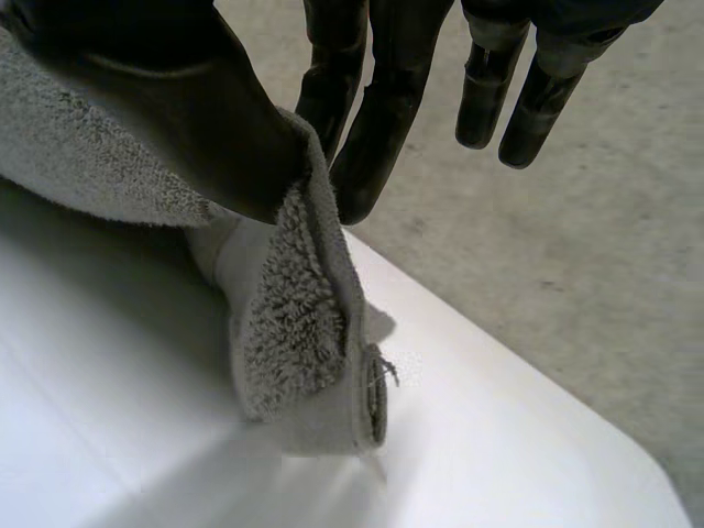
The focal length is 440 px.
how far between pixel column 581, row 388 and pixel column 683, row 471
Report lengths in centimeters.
15.0 cm
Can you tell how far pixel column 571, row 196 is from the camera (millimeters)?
582 mm
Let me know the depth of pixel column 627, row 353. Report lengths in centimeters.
57.1 cm
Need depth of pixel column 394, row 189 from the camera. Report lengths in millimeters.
686 mm
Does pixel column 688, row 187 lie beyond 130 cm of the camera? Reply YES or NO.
NO
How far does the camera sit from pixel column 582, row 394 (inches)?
23.5 in
